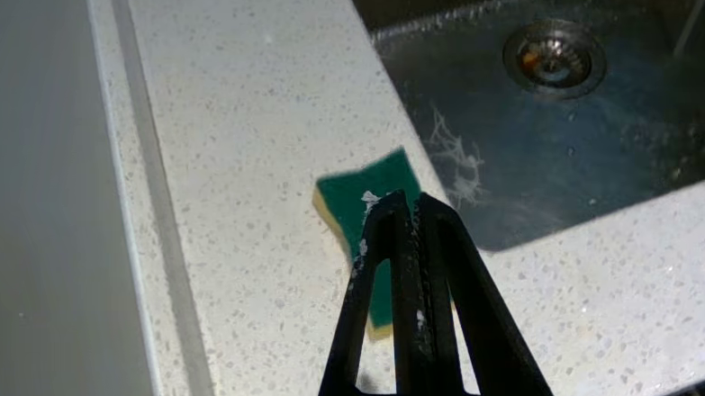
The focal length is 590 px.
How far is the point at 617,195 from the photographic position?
1.849 ft

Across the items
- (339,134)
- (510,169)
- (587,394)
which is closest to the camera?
(587,394)

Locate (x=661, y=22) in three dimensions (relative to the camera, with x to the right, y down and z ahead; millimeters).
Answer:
(354, -200, 677)

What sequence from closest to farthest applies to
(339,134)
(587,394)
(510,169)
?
1. (587,394)
2. (339,134)
3. (510,169)

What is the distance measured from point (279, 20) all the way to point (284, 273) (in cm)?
19.9

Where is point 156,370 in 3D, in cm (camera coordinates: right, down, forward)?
(-8.5, 7.5, 25.1)

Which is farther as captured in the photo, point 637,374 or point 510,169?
point 510,169

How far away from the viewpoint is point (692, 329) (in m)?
0.283

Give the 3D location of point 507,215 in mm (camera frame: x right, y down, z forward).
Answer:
(149, 17, 563)

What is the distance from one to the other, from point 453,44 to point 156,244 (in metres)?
0.496

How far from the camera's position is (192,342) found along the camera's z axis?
275 millimetres

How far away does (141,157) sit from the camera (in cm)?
32.8

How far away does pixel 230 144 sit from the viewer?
36.2 centimetres

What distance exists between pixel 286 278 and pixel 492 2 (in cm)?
53.1

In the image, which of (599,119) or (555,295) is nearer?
(555,295)

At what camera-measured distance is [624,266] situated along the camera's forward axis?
0.992ft

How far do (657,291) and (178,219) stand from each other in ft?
0.854

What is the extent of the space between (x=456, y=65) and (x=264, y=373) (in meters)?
0.483

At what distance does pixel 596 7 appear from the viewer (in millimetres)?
698

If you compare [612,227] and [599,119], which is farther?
[599,119]

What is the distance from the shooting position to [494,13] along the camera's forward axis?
707 mm

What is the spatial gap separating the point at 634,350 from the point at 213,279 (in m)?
0.217

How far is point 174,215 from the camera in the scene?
1.098 feet
